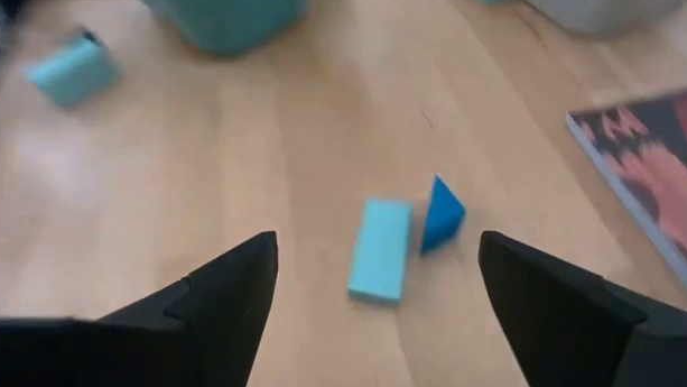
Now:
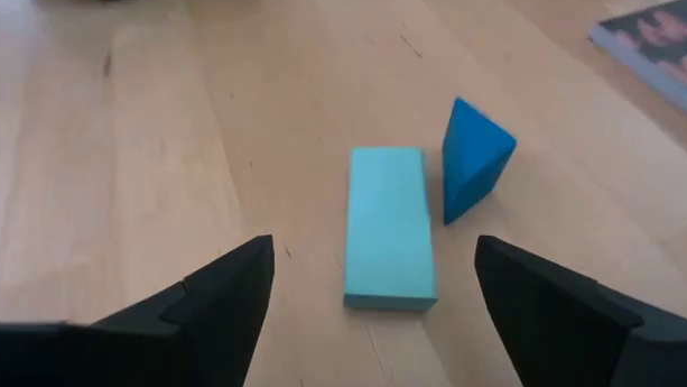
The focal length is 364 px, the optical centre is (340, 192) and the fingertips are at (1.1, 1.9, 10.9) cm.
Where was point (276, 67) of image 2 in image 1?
[329, 127]
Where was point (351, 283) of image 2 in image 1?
[352, 283]
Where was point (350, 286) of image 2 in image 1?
[352, 285]
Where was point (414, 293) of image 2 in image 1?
[388, 294]
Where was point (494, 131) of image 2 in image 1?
[453, 202]
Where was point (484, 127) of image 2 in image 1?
[448, 198]
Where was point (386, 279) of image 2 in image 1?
[371, 285]
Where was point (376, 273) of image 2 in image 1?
[366, 280]
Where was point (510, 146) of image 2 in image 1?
[460, 214]
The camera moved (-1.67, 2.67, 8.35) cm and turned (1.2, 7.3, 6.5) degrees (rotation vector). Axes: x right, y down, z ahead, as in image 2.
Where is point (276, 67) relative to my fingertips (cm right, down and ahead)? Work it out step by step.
Same point in image 1: (329, 127)
Lens distortion: small
With the camera's turn undone = (329, 127) rotated by (-1.2, -7.3, -6.5) degrees = (275, 138)
Parallax in y = 138 - 67 = 71 px
Pixels from centre = 138 - 192 = -54 px
Depth = (focal length * move down - pixels from centre * move ahead) / parallax = (364 * 2.67 - (-54) * 8.35) / 71 = (971.88 - (-450.9)) / 71 = 1422.78 / 71 = 20.0 cm
Right of the camera = (x - centre x) * depth / focal length = (276 - 340) * 20.0 / 364 = -3.5 cm
Down from the camera = (y - centre y) * depth / focal length = (67 - 192) * 20.0 / 364 = -6.9 cm
From the fingertips = (right, down, depth) - fingertips = (-3.5, -6.9, 20.0) - (1.1, 1.9, 10.9) = (-4.6, -8.8, 9.1) cm
If I closed now, would that point be between the fingertips? no
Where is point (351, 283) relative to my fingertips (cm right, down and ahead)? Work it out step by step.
Same point in image 1: (352, 283)
Lens distortion: small
With the camera's turn undone = (352, 283) rotated by (-1.2, -7.3, -6.5) degrees = (316, 292)
Parallax in x = 316 - 351 = -35 px
Pixels from centre = 316 - 340 = -24 px
Depth = (focal length * move right - pixels from centre * move ahead) / parallax = (364 * (-1.67) - (-24) * 8.35) / (-35) = (-607.88 - (-200.4)) / (-35) = -407.48 / (-35) = 11.6 cm
Right of the camera = (x - centre x) * depth / focal length = (351 - 340) * 11.6 / 364 = 0.4 cm
Down from the camera = (y - centre y) * depth / focal length = (283 - 192) * 11.6 / 364 = 2.9 cm
From the fingertips = (right, down, depth) - fingertips = (0.4, 2.9, 11.6) - (1.1, 1.9, 10.9) = (-0.7, 1.0, 0.7) cm
If I closed now, would that point be between the fingertips? maybe
